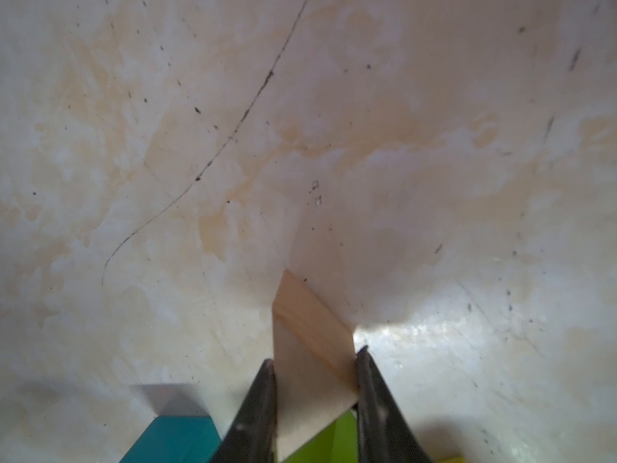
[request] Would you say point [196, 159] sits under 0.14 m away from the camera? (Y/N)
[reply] Y.
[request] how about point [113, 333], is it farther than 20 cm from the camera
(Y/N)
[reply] N.
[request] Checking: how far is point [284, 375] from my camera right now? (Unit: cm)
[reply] 8.4 cm.
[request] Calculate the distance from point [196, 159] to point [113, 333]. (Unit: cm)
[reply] 11.4 cm.
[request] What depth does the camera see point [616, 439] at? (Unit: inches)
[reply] 3.7 in.
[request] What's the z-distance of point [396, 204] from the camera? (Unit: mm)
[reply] 92 mm.
